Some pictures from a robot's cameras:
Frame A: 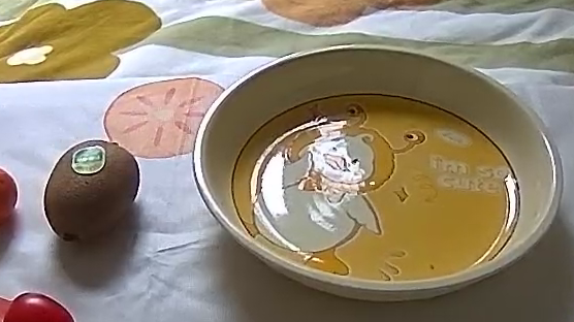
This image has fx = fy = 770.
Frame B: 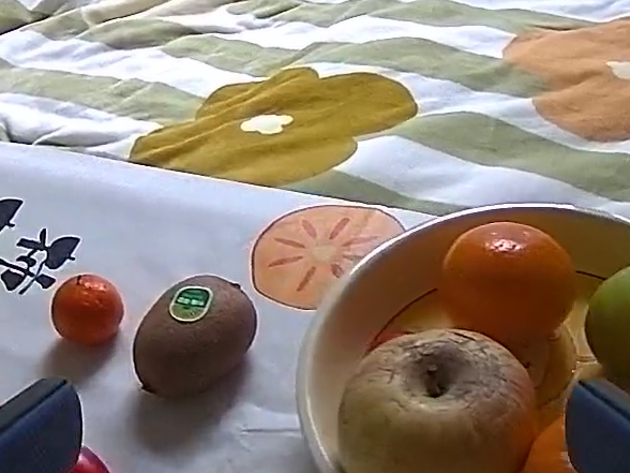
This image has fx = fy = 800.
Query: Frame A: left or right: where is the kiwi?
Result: left
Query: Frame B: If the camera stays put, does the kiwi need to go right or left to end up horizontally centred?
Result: right
